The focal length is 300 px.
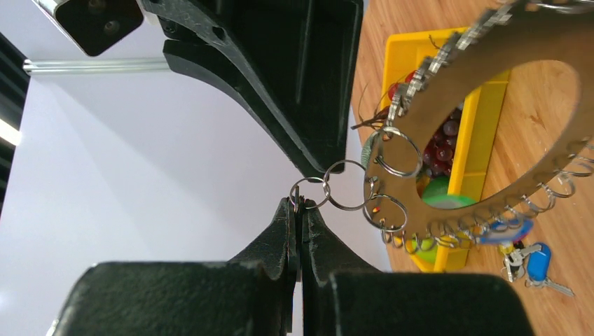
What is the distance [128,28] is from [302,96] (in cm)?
12.0

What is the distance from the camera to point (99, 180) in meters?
0.768

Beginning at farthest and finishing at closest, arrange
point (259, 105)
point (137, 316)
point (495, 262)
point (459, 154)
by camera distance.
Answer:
1. point (495, 262)
2. point (459, 154)
3. point (259, 105)
4. point (137, 316)

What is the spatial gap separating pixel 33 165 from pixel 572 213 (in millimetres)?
1067

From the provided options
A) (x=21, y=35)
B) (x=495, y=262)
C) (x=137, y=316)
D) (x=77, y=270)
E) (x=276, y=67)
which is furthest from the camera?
(x=21, y=35)

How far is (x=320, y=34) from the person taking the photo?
0.144m

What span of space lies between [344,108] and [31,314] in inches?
33.75

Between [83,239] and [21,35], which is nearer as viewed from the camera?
[83,239]

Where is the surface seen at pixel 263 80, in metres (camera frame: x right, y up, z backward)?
(-0.018, 0.041, -0.136)

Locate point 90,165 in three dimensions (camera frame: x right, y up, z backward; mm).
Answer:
(-551, 14, -778)

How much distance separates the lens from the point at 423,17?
543mm

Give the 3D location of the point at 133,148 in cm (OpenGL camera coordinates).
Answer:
(-45.6, 6.2, -81.2)

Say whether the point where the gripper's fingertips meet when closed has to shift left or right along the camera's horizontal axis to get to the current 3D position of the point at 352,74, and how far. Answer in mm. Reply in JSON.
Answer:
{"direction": "right", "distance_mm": 25}

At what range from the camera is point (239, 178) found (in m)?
0.823

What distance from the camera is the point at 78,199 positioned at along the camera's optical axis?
744 mm

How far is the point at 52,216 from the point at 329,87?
0.858m

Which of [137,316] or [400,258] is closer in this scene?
[137,316]

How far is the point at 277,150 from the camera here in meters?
0.867

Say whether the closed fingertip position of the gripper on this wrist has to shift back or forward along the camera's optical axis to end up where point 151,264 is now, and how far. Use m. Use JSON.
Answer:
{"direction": "back", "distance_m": 0.114}

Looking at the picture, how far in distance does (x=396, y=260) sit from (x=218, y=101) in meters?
0.659

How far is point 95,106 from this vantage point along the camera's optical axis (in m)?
0.843

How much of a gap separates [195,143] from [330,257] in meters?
0.825

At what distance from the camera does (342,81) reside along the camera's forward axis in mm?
145

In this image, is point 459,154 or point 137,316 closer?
point 137,316

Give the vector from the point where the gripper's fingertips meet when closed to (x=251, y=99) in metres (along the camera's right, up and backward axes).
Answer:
(-0.027, 0.057, -0.019)

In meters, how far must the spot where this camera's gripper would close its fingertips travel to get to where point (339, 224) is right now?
0.682

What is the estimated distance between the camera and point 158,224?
0.748m
